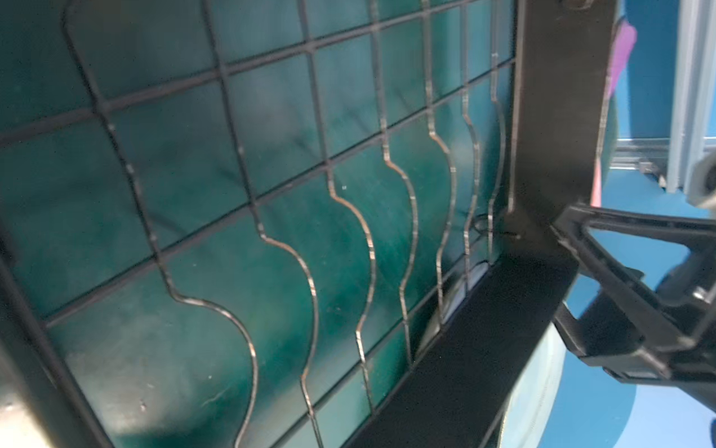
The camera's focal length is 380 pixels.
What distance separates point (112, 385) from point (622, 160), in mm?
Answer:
About 766 mm
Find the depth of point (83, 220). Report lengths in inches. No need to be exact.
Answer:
About 4 in
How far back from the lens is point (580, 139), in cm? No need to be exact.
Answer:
About 24 cm
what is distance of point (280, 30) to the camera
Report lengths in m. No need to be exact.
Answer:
About 0.13 m
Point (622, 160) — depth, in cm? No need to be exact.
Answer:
About 69 cm
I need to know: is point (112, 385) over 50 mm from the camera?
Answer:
Yes
